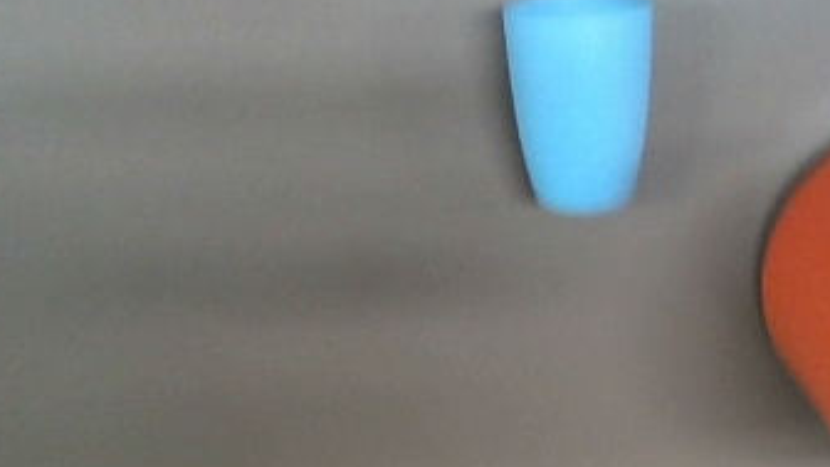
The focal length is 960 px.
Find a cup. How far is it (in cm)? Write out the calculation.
Position in the image: (576, 40)
Endpoints: (515, 102), (648, 102)
Span in the image = 648 - 515 = 133 px
True span ≈ 6.7 cm
Distance from the camera = focal length · true span / span in the image = 960 · 6.7 / 133 = 48.4 cm
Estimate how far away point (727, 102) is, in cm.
53.5
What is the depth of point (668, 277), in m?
0.564
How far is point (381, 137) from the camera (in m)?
0.544
